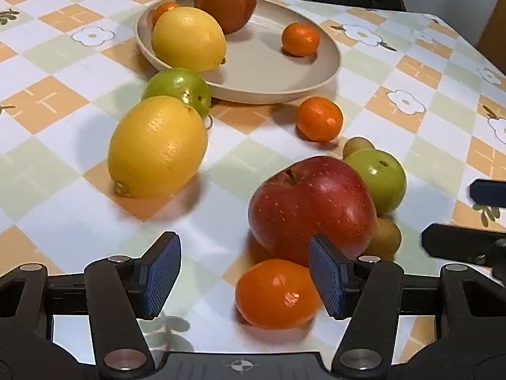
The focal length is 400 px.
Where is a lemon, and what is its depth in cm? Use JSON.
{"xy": [157, 146], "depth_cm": 21.0}
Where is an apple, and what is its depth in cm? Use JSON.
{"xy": [317, 195], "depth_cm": 18.8}
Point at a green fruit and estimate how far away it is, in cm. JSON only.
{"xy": [181, 83], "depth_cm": 26.4}
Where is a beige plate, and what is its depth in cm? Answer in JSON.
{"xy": [258, 74], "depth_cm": 35.9}
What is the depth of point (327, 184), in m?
0.190
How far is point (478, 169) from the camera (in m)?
0.324
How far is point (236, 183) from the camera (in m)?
0.264
